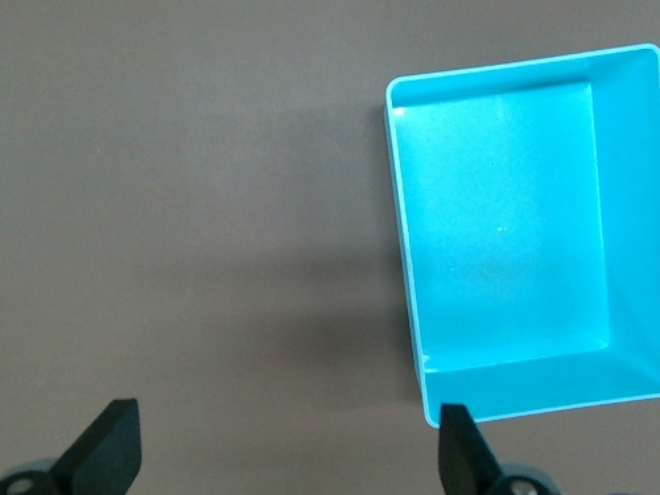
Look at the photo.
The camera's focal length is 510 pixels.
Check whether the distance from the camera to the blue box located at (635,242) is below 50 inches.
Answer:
yes
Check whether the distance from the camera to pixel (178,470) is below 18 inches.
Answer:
no
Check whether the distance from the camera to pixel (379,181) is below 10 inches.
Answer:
no
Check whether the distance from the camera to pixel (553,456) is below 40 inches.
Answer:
yes
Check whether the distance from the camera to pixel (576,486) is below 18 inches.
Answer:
no
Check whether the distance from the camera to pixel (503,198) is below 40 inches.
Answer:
yes
